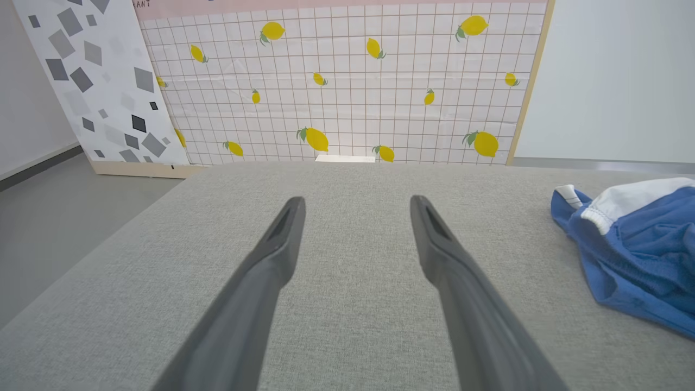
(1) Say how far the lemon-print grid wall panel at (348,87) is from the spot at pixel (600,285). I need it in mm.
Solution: Approx. 800 millimetres.
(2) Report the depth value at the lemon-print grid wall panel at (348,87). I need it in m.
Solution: Approx. 0.870 metres.
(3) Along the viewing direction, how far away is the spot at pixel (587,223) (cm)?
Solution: Approx. 22.6 centimetres.
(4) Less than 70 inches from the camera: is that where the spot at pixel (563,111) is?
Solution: Yes.
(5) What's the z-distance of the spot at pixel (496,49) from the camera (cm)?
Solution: Approx. 75.0 centimetres.
